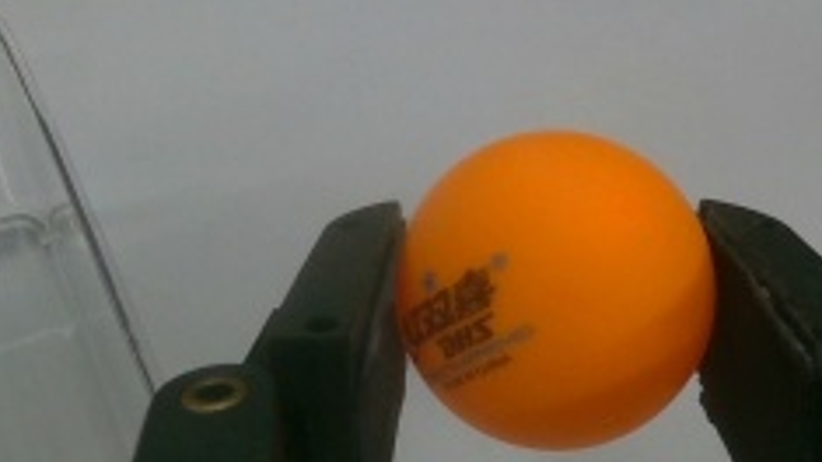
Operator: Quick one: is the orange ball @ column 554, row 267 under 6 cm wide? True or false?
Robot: True.
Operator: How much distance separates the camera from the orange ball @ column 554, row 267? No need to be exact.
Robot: 7 cm.
